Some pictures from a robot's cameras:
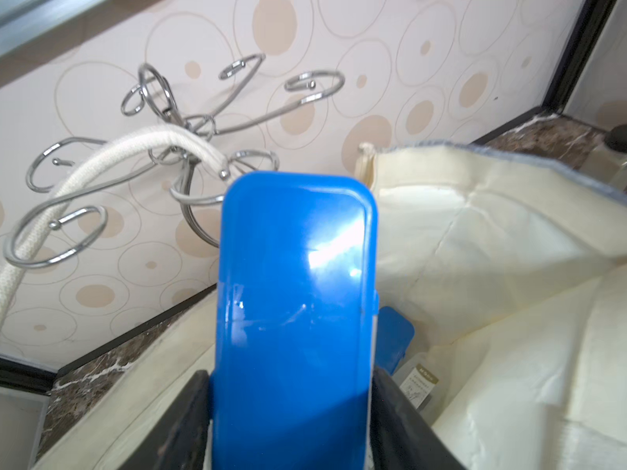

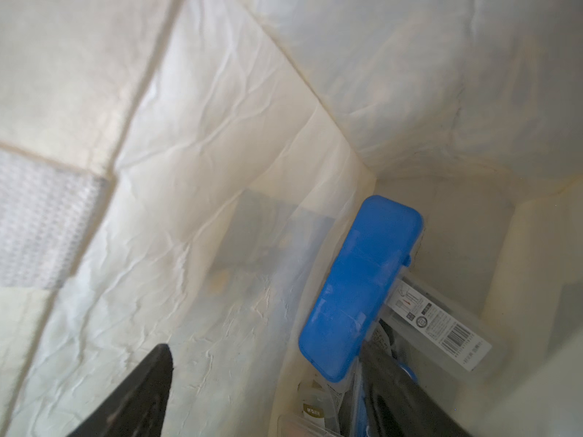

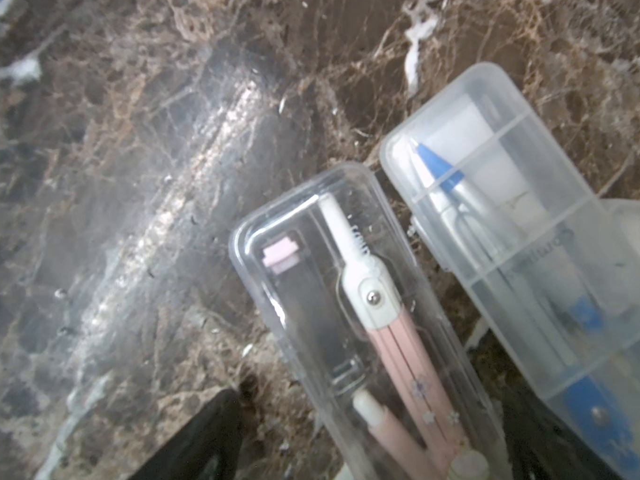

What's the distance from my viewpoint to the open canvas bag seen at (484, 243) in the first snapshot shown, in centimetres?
19
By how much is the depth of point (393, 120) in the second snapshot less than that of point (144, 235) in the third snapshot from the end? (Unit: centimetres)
26
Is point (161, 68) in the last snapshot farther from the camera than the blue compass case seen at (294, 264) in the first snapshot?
yes
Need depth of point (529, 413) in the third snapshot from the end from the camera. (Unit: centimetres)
14
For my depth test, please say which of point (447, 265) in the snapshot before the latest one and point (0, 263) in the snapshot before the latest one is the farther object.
point (447, 265) in the snapshot before the latest one
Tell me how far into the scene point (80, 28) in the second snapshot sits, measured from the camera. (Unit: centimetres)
5
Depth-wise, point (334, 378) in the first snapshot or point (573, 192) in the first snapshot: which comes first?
point (334, 378) in the first snapshot
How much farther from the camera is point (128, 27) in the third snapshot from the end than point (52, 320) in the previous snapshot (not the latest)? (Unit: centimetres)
19
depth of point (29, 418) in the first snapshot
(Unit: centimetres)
45
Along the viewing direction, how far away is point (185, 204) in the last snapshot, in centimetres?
10
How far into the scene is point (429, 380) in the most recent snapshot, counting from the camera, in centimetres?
9
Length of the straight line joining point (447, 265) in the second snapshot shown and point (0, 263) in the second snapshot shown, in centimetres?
29
